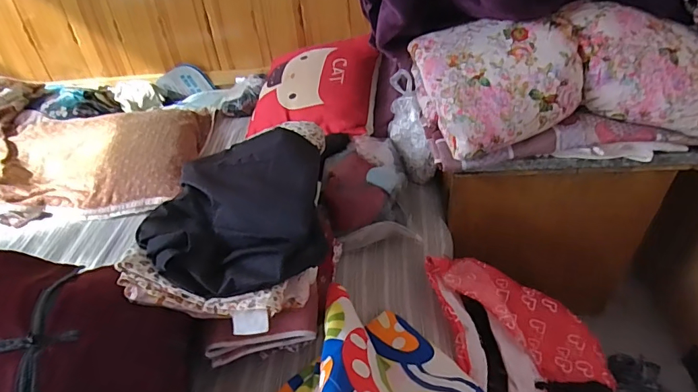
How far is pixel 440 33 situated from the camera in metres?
0.79

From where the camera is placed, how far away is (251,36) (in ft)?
4.20

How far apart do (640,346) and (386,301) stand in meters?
0.80

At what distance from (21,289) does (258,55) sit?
35.77 inches

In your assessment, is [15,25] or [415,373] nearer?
[415,373]

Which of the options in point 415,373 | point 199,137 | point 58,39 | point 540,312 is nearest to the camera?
point 415,373

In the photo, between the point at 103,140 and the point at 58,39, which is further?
the point at 58,39

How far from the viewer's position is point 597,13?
0.72m

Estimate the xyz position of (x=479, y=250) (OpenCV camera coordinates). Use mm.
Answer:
(283, 119, 974)

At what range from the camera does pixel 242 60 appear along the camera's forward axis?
1.32 meters

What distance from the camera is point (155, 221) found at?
0.66 metres

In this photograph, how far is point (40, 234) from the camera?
1005 millimetres

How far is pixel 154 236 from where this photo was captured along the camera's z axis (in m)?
0.61

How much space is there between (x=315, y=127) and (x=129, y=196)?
47.9cm

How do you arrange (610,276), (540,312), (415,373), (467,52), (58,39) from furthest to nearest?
(58,39) → (610,276) → (540,312) → (467,52) → (415,373)

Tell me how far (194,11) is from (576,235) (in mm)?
1117

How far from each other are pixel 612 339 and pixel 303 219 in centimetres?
97.9

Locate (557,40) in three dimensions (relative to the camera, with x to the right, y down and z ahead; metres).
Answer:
(0.319, -0.238, 0.687)

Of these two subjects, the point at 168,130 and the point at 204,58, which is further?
the point at 204,58

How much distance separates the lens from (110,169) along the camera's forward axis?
40.56 inches

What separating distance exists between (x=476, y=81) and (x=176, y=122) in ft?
2.50

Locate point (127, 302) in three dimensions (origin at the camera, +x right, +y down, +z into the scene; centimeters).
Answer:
(-29.2, 14.0, 59.1)

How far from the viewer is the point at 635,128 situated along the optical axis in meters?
0.71
